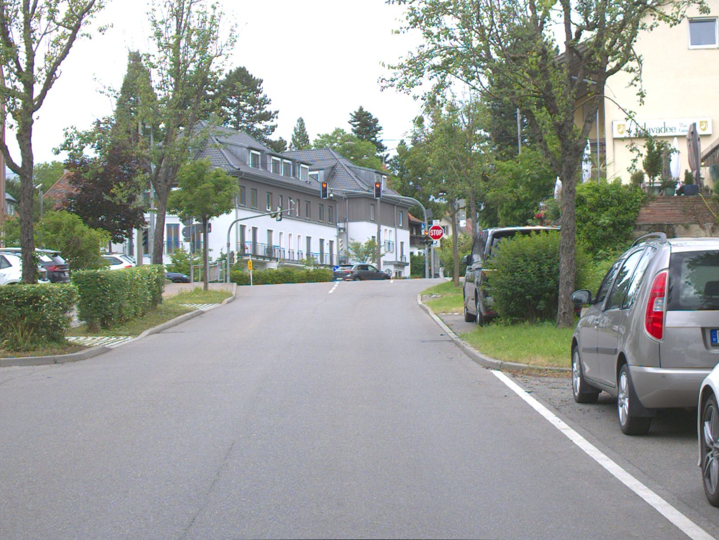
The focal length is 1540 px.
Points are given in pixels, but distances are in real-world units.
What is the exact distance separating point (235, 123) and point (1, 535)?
29.0 meters

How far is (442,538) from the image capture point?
830cm

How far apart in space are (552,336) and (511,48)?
4.25 meters

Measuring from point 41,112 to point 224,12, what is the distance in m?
15.8

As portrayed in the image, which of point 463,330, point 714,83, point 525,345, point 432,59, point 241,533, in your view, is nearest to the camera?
point 241,533

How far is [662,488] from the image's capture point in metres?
10.00

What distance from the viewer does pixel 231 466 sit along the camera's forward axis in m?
11.0

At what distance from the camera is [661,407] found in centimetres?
1212

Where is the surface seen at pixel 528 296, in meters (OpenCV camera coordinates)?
(2.72, 0.42, 24.77)

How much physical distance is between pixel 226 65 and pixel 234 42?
748 mm

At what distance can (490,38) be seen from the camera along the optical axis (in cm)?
2308

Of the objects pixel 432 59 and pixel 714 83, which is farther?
pixel 714 83

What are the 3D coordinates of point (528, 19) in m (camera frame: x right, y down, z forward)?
(2.71, -3.97, 24.61)

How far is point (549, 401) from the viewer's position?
15.6 m

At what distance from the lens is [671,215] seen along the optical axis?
41365mm

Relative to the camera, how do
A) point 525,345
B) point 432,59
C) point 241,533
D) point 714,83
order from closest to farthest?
point 241,533, point 525,345, point 432,59, point 714,83

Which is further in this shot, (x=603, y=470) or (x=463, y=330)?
(x=463, y=330)

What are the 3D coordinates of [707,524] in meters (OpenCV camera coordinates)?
(1.96, 1.42, 8.70)

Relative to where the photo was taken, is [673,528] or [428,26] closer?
[673,528]

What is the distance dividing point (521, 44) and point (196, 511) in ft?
56.0

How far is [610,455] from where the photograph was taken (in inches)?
456

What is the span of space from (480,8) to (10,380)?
9153mm

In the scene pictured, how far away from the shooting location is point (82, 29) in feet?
72.4
